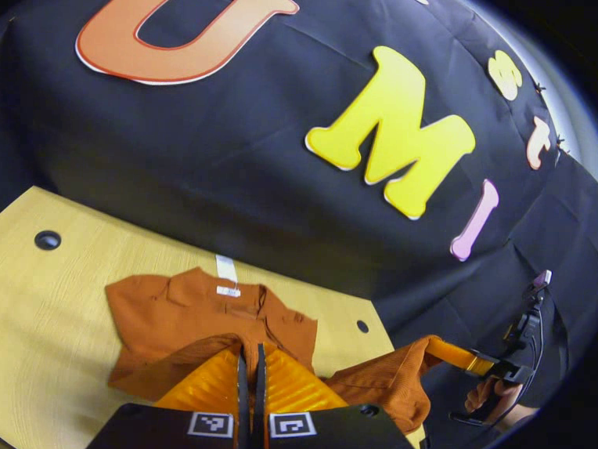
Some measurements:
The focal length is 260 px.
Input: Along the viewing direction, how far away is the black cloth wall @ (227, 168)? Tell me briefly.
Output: The camera is 37.9 cm from the black cloth wall @ (227, 168).
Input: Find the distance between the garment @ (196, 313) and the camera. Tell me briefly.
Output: I'd estimate 37.8 cm.
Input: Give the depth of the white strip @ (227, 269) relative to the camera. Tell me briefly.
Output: 52.9 cm.
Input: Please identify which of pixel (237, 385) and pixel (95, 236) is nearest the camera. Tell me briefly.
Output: The closer one is pixel (237, 385).
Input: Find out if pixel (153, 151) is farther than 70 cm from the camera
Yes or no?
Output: No.
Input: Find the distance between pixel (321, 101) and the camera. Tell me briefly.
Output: It's about 35.0 cm away.
